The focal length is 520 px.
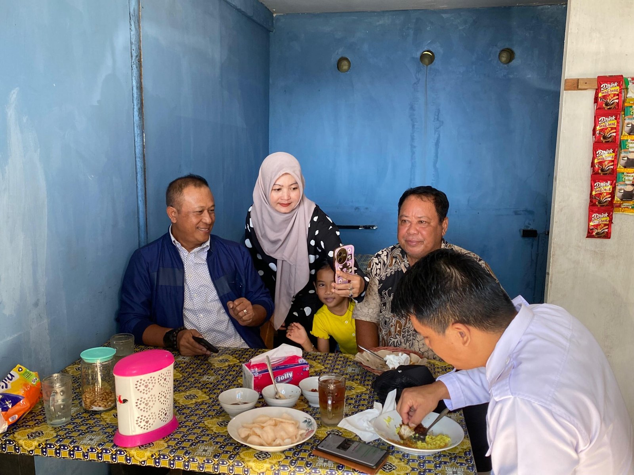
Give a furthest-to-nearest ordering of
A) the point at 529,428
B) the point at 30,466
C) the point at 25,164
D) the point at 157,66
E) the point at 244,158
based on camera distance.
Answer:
the point at 244,158, the point at 157,66, the point at 25,164, the point at 30,466, the point at 529,428

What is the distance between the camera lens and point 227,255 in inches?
101

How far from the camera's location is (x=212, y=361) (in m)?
2.00

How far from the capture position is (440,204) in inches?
94.0

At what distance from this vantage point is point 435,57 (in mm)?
4477

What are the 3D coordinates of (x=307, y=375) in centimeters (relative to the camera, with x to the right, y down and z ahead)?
(-3, 48, 181)

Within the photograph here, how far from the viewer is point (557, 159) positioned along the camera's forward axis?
3008mm

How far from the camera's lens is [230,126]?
3809mm

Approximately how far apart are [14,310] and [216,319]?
90 centimetres

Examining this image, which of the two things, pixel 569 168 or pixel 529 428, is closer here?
pixel 529 428

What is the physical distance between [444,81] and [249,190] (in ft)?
6.31

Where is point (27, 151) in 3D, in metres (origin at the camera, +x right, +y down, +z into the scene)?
(-1.00, -0.30, 1.81)

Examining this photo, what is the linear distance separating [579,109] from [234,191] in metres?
2.31

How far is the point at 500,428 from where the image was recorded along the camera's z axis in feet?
3.45

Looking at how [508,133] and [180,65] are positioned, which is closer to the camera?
[180,65]

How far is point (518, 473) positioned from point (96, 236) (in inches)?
73.0

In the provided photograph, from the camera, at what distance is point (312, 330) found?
270 centimetres

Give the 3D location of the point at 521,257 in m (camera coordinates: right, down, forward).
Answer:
(1.78, 0.17, 4.55)

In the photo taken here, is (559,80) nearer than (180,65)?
No

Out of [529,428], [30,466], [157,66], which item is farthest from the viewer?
[157,66]

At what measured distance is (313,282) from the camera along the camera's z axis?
2871 millimetres

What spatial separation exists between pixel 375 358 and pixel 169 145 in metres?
1.65

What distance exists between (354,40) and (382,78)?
41cm
